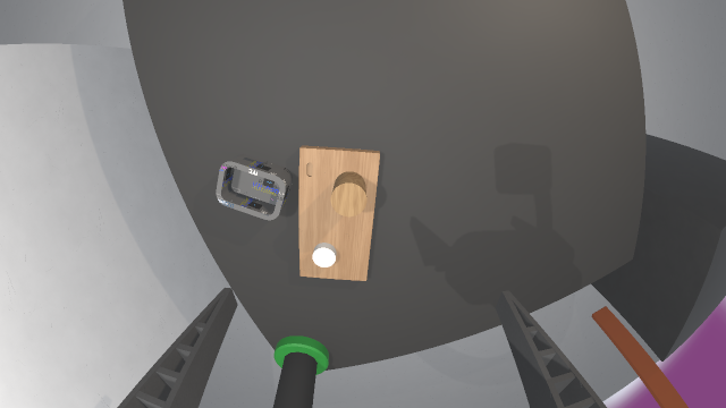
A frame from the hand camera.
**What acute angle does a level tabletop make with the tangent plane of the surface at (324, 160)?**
~0 deg

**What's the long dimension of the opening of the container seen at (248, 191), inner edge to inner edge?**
~63 mm

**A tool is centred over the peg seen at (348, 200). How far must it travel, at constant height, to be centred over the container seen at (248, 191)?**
~106 mm

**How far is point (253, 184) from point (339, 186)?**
~115 mm

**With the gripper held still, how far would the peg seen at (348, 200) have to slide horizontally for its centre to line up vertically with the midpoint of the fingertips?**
~31 mm

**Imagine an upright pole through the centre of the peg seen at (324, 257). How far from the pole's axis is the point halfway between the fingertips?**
~118 mm

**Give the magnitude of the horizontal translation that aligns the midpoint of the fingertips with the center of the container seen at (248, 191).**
~119 mm

